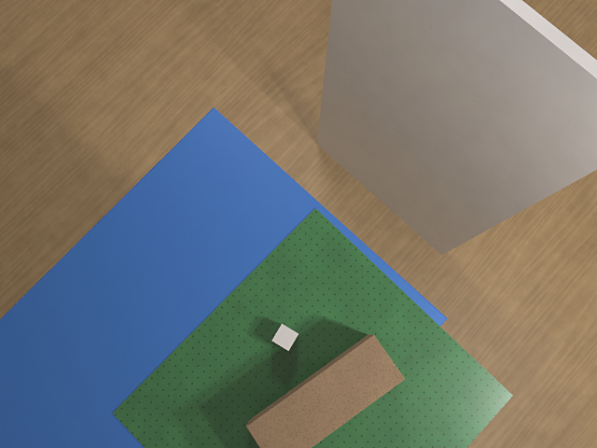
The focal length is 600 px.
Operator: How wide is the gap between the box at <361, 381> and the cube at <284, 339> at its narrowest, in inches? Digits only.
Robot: 2
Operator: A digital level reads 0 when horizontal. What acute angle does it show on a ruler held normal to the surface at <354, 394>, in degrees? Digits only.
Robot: 90
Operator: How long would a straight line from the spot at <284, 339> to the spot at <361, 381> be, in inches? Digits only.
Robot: 5
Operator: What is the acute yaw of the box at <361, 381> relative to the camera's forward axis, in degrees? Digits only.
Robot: 54
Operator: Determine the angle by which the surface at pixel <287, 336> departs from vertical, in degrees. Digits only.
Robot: 90
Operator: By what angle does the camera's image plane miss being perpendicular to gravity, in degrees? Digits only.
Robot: 10
